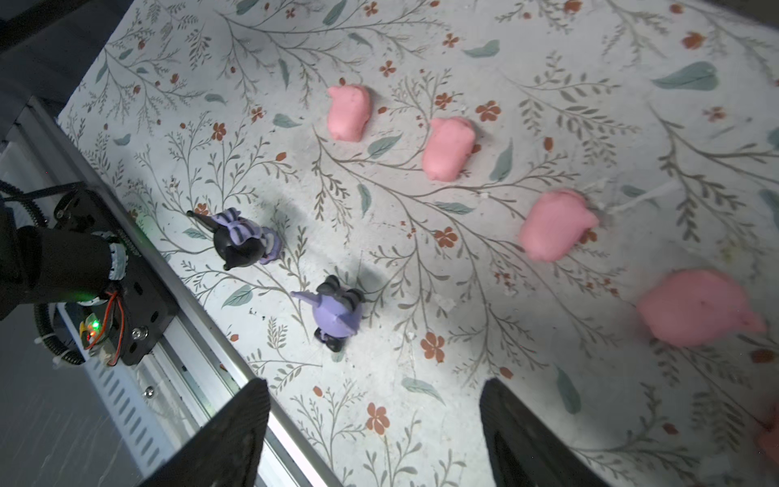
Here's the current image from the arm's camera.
[INFO] L/R of the lavender figurine @ (x=336, y=305) w.r.t. gripper: left
[INFO] the lavender figurine @ (x=336, y=305) offset from fingertips along pointing direction (cm): 8.0
